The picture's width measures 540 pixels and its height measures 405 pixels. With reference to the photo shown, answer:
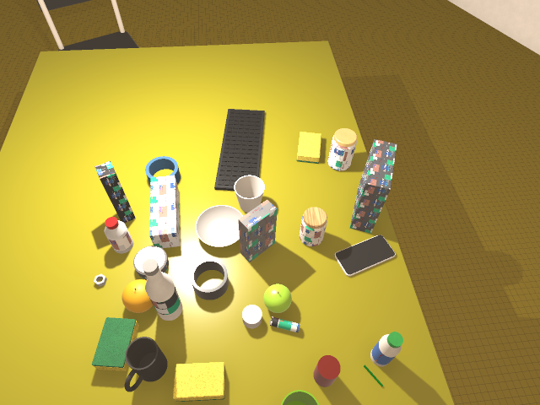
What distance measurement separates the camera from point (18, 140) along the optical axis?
4.245 ft

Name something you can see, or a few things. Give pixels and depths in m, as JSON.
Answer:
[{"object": "mug", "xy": [142, 359], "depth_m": 0.895}, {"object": "keyboard", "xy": [240, 147], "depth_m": 1.279}, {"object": "jar", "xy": [313, 226], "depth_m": 1.005}]

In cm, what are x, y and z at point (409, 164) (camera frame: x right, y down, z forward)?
(89.5, -24.1, 252.6)

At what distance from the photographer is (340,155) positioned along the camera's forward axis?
119.2 cm

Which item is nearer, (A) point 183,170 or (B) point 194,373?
(B) point 194,373

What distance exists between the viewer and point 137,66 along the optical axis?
5.078 ft

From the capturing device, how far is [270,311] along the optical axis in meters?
0.97

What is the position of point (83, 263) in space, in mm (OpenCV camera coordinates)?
(-490, 161, 1037)

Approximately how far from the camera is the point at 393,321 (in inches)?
38.06

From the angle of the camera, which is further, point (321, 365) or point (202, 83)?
point (202, 83)

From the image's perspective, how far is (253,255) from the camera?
3.408 feet

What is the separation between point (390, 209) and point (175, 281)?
5.297 feet

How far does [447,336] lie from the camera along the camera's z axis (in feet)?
6.16

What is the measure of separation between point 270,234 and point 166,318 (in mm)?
327

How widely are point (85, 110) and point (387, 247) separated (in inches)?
43.93

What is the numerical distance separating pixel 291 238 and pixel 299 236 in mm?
26

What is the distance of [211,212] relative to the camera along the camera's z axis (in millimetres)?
1117

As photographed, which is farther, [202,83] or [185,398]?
[202,83]
